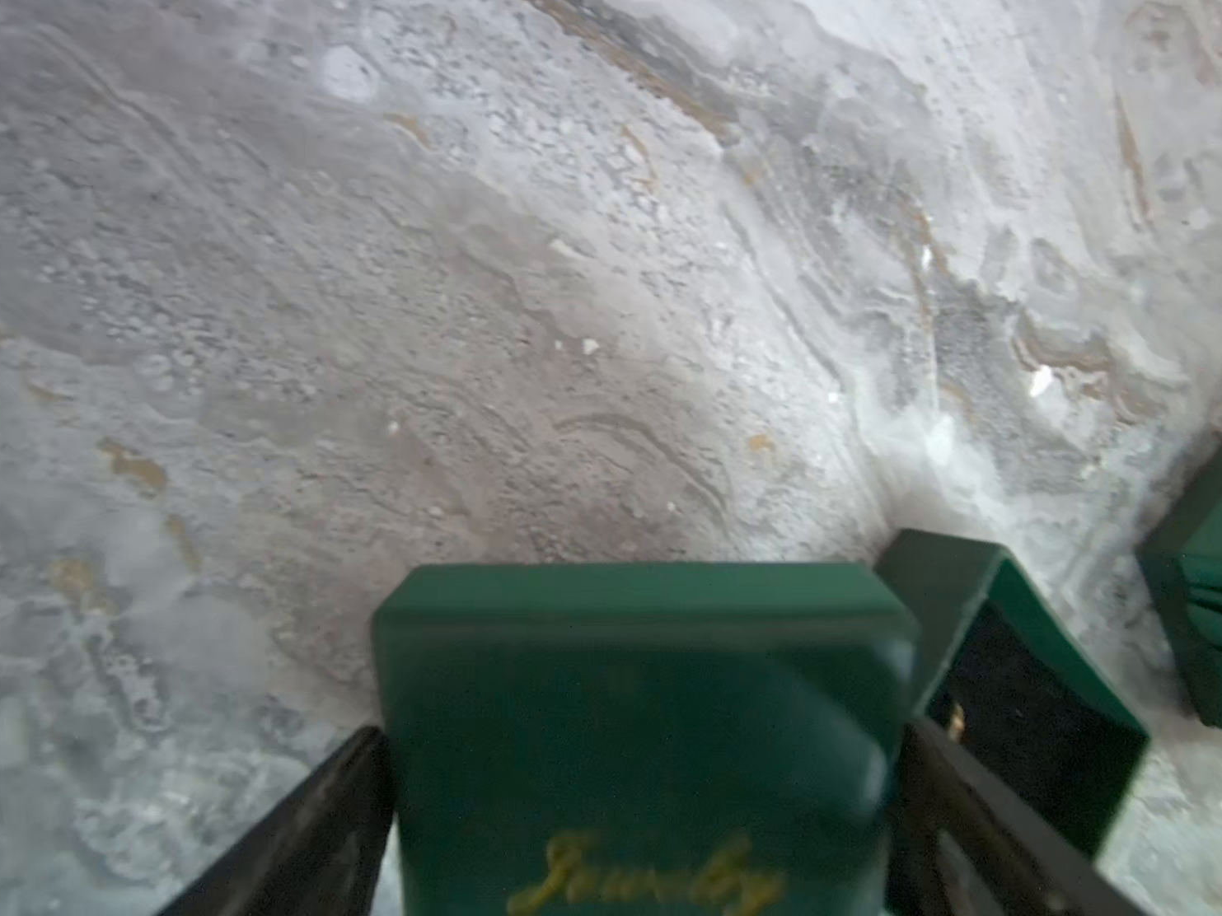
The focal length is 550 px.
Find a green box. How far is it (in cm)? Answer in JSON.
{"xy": [1014, 687], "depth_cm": 17.1}
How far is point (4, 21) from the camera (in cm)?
9.3
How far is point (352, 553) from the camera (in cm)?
11.1
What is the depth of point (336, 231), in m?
0.111
